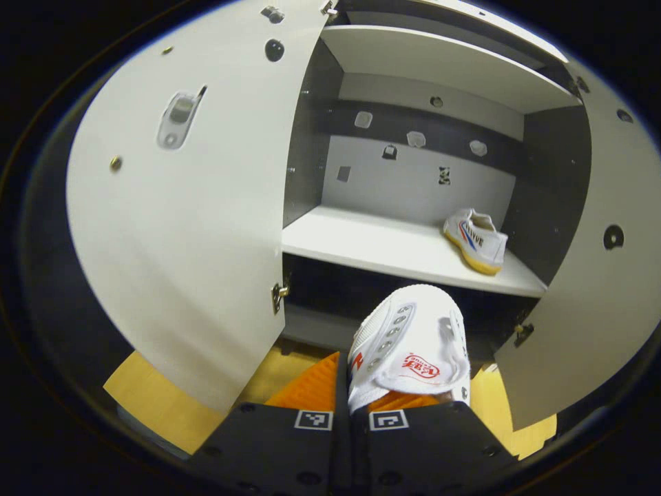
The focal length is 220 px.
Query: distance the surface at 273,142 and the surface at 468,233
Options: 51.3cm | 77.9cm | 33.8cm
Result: 33.8cm
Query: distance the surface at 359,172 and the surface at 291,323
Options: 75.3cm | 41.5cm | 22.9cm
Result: 41.5cm
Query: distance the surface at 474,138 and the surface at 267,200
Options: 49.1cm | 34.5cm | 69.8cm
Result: 49.1cm
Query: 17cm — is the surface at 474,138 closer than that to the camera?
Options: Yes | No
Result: No
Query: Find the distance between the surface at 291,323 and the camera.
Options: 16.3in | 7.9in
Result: 16.3in
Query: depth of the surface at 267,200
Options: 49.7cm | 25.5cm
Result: 25.5cm
